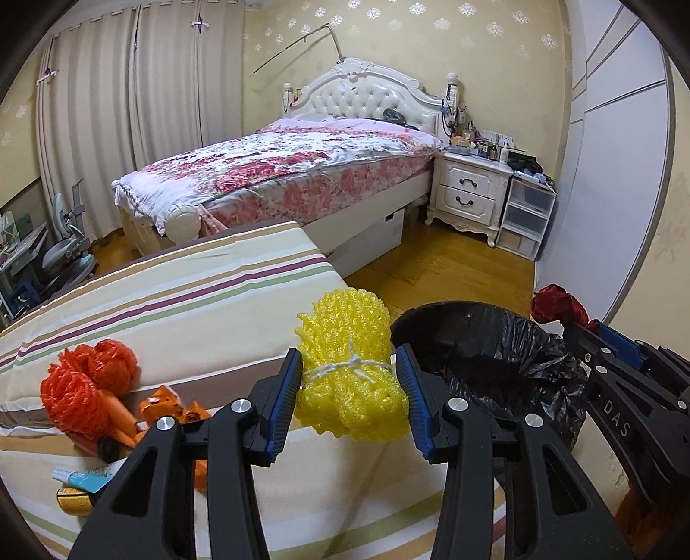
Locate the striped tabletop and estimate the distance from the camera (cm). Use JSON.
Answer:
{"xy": [194, 293], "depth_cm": 26.1}

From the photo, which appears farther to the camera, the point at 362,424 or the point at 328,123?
the point at 328,123

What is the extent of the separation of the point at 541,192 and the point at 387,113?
1332mm

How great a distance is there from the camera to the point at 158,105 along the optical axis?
1648mm

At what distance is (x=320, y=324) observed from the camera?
117mm

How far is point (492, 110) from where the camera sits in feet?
4.744

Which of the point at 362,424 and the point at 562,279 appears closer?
the point at 362,424

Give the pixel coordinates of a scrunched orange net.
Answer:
(86,384)

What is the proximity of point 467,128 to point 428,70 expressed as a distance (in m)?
0.600

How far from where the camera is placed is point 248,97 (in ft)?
8.093

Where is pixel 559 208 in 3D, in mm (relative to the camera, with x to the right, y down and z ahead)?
(1239, -480, 1137)

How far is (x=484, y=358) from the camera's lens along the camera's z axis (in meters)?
0.332

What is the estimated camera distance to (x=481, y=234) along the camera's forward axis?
5.868 ft

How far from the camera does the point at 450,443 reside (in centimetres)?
6.1

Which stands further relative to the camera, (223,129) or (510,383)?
(223,129)

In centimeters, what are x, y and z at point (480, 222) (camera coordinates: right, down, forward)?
(89.1, -45.8, 159.5)

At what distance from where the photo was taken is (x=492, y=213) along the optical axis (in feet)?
4.980

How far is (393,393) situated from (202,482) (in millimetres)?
114

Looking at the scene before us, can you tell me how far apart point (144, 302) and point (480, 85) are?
2.300 m

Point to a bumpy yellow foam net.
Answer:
(349, 371)
